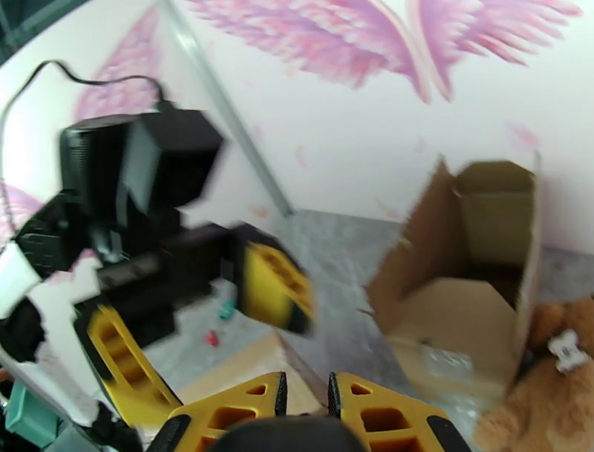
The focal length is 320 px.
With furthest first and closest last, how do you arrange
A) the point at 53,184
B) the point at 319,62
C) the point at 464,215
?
1. the point at 53,184
2. the point at 319,62
3. the point at 464,215

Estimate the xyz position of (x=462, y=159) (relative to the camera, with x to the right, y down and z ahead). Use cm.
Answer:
(26.0, -11.2, 46.4)

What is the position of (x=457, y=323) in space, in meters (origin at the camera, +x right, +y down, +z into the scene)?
(0.132, 0.084, 0.240)

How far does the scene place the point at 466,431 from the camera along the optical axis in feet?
0.908

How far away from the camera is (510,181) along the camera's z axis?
31.8 centimetres

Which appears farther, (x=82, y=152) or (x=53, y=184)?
(x=53, y=184)

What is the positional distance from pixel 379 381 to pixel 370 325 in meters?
0.112

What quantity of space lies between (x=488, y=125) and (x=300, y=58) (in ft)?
1.250

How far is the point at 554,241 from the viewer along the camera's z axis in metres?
0.401

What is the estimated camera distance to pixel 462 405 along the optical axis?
0.305 m

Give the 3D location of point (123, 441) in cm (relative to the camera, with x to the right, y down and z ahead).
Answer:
(-37.4, 43.8, 42.5)

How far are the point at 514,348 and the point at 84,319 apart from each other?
0.285 m

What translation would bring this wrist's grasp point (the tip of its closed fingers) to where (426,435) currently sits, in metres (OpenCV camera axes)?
(0.024, -0.003, -0.037)

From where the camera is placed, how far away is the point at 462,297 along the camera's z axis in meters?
0.250

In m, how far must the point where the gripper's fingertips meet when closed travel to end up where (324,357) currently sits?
0.432

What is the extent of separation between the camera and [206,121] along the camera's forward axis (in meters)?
0.141

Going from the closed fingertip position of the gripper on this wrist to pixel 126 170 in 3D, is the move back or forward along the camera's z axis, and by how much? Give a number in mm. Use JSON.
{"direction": "forward", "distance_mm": 43}

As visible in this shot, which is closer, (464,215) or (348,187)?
(464,215)

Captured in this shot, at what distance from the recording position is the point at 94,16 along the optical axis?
0.560 m

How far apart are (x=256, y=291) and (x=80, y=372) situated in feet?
3.046

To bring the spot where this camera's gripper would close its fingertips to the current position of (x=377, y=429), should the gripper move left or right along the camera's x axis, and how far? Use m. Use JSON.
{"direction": "right", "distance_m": 0.017}

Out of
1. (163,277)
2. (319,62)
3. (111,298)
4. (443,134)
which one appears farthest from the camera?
(319,62)

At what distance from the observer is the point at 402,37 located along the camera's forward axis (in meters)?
0.392

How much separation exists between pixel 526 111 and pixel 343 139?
0.390m

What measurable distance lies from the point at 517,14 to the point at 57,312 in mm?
1181

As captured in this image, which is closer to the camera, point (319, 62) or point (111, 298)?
point (111, 298)

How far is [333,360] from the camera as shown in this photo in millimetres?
475
